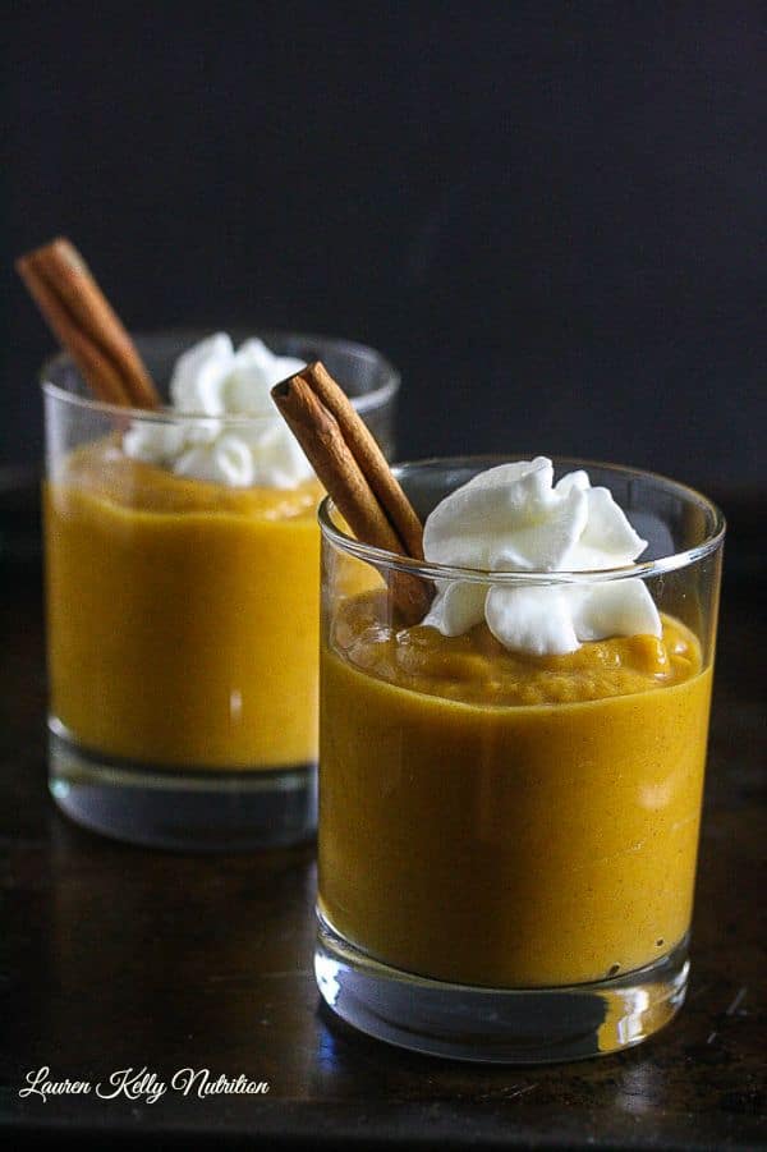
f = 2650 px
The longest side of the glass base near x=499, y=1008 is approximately 6.9 centimetres.
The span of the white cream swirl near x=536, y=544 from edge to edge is 4.7 centimetres.
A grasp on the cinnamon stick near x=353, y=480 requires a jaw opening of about 1.2 centimetres.
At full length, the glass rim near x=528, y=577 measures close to 7.6 centimetres.
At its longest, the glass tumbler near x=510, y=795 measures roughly 11.7 centimetres.
